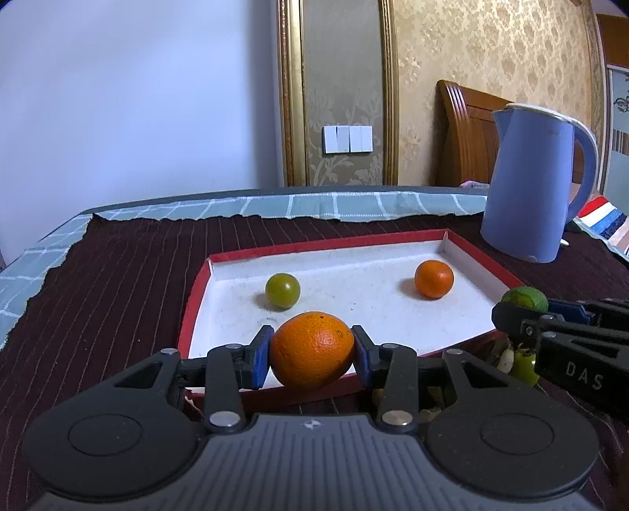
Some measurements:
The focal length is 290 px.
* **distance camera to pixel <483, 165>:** 1.002 metres
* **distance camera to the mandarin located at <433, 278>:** 0.276 metres
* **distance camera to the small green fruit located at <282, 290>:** 0.274 metres
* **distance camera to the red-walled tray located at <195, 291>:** 0.260 metres
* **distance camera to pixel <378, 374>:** 0.098 metres
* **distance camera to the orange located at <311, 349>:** 0.117 metres
